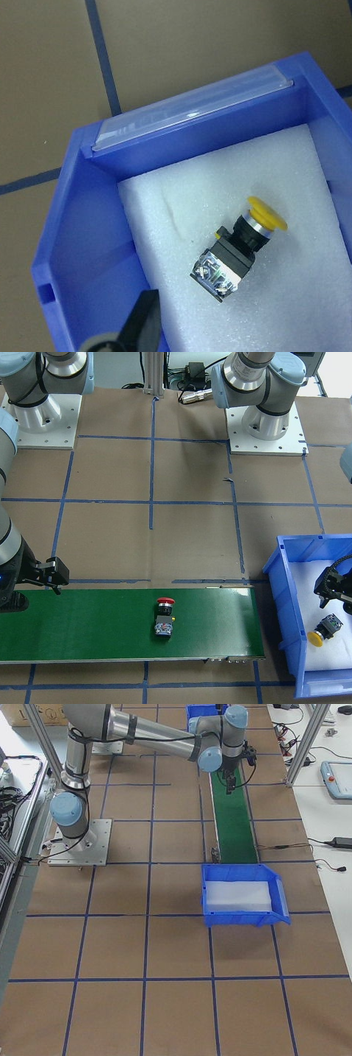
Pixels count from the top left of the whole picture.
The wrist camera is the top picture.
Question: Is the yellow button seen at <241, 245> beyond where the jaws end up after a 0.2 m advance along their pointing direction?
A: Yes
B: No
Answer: B

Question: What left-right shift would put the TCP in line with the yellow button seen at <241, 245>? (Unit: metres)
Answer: left 0.003 m

